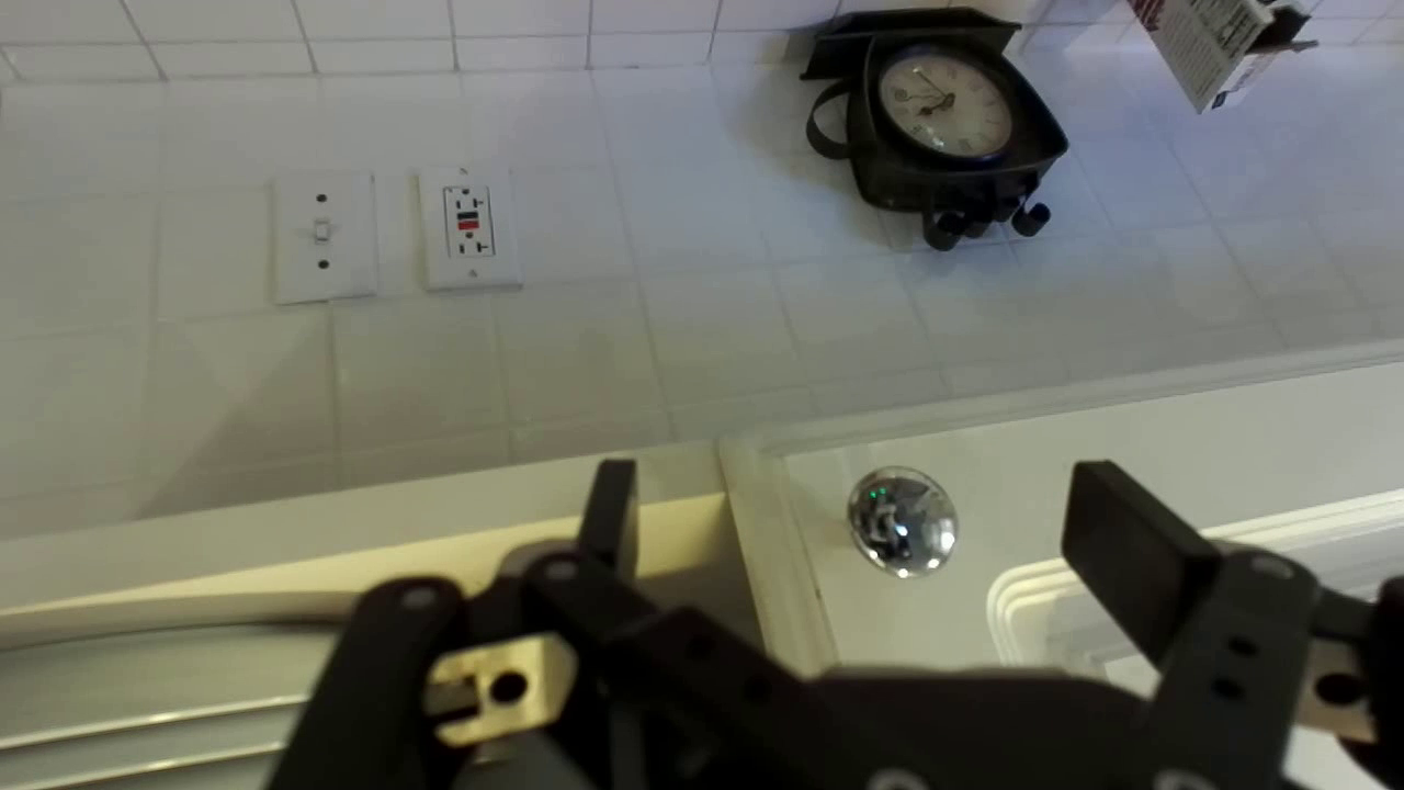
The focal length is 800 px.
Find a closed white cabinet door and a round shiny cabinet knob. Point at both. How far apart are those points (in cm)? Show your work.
Closed white cabinet door: pixel (987, 472), depth ≈ 24.1 cm
Round shiny cabinet knob: pixel (904, 522), depth ≈ 21.3 cm
Difference in the image plane ≈ 3.3 cm
Depth difference = 24.1 − 21.3 = 2.8 cm
Distance = √(difference in the image plane² + depth difference²) = √(3.3² + 2.8²) = 4.3 cm
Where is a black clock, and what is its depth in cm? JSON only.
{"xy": [944, 110], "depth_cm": 69.9}
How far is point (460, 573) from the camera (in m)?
0.256
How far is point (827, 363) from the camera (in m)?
0.612
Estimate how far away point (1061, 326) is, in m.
0.669
